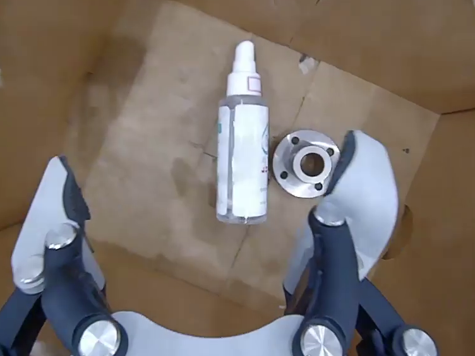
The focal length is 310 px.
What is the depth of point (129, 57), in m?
0.255
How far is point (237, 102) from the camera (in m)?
0.224
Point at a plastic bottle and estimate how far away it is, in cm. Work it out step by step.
Pixel: (243, 134)
Edge pixels: (241, 223), (244, 41)
Span in the image = √((244 − 241)² + (223 − 41)²) = 182 px
True span ≈ 14.1 cm
Depth = focal length × true span / span in the image = 310 × 14.1 / 182 = 24.0 cm
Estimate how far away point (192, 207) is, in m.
0.258
